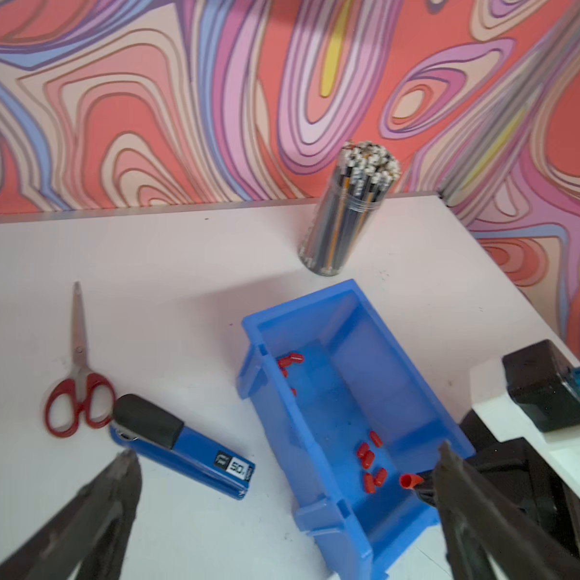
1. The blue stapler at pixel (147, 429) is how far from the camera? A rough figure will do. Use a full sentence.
Along the camera's viewing axis, the blue stapler at pixel (147, 429) is 0.29 meters out.
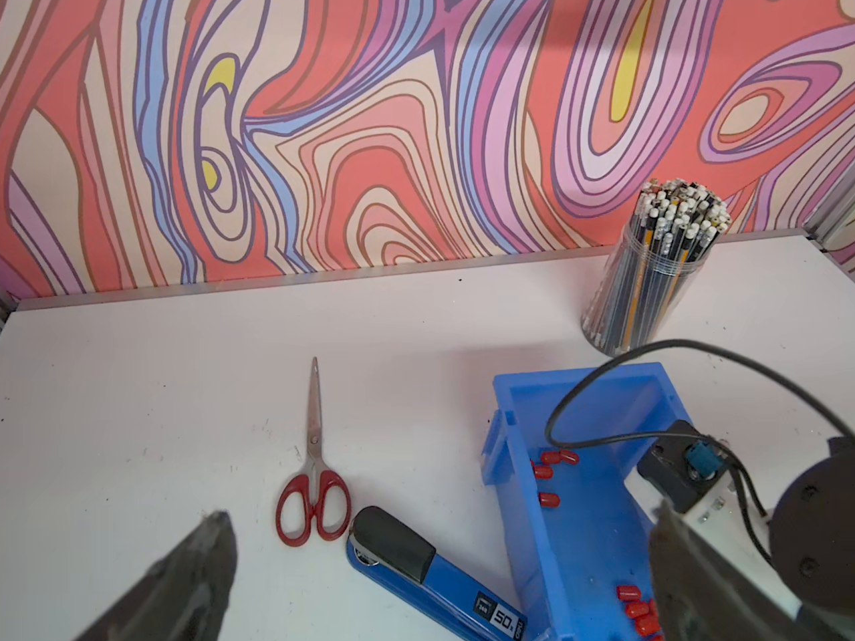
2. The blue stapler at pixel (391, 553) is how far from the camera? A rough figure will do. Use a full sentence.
Along the camera's viewing axis, the blue stapler at pixel (391, 553) is 0.33 meters out.
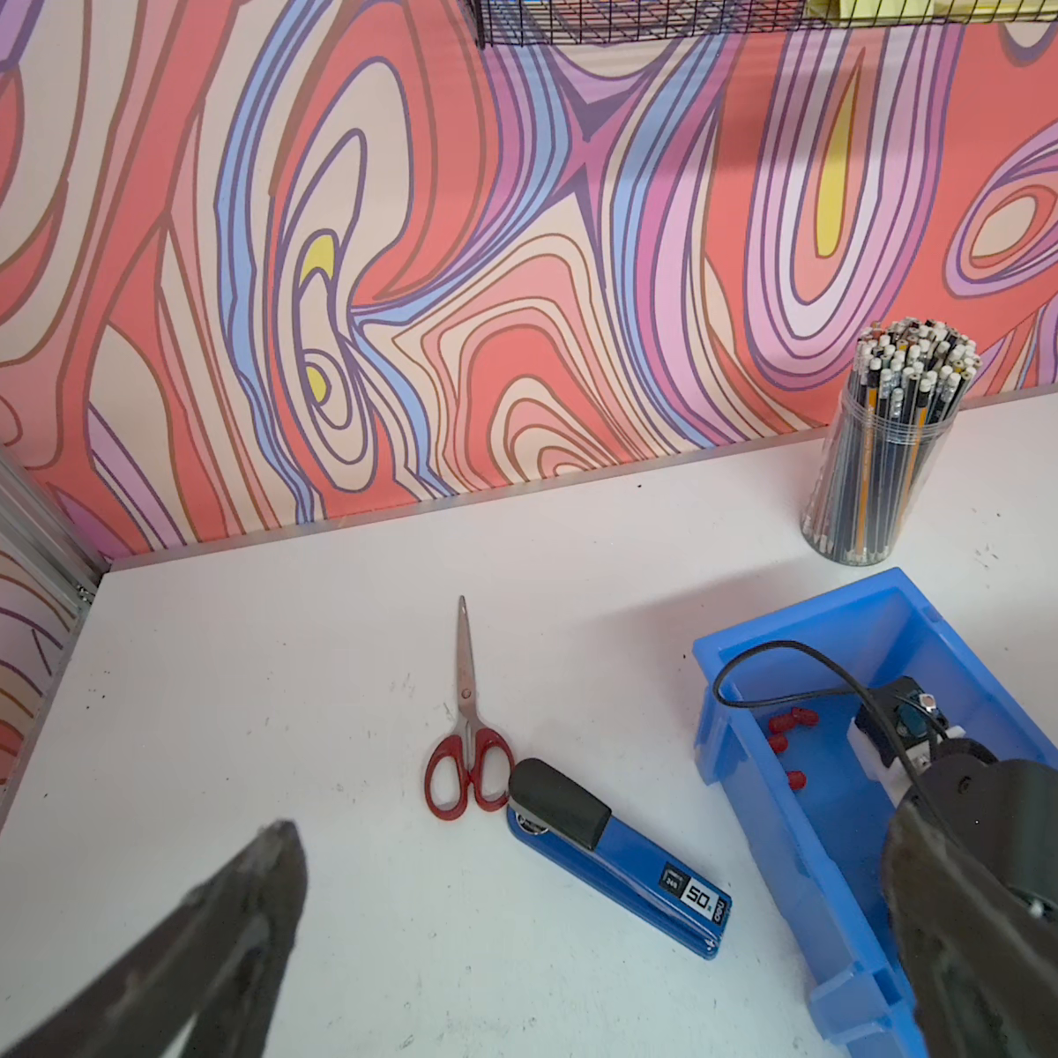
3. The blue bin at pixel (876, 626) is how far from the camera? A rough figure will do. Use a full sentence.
Along the camera's viewing axis, the blue bin at pixel (876, 626) is 0.40 meters out.
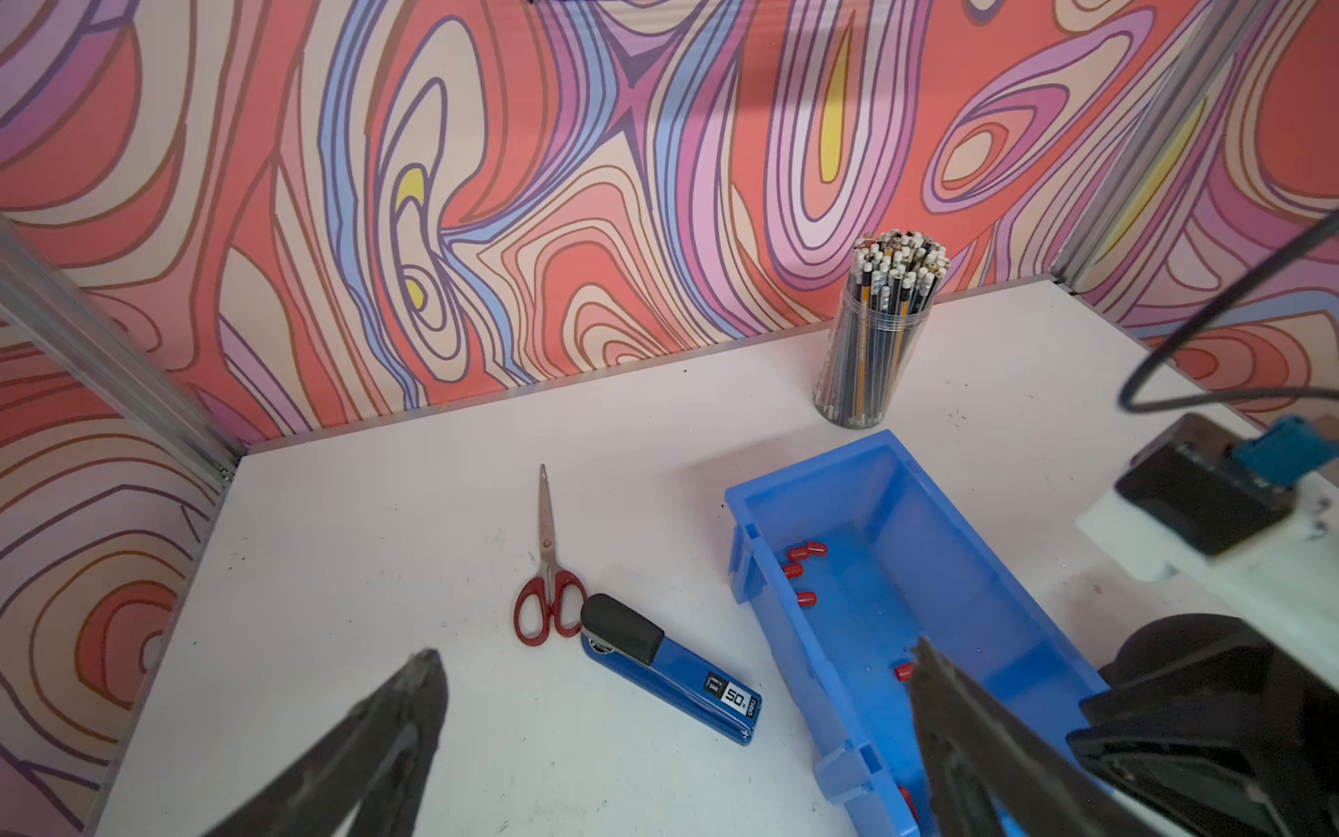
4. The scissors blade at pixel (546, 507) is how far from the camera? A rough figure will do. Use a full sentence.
Along the camera's viewing axis, the scissors blade at pixel (546, 507) is 0.48 meters out.
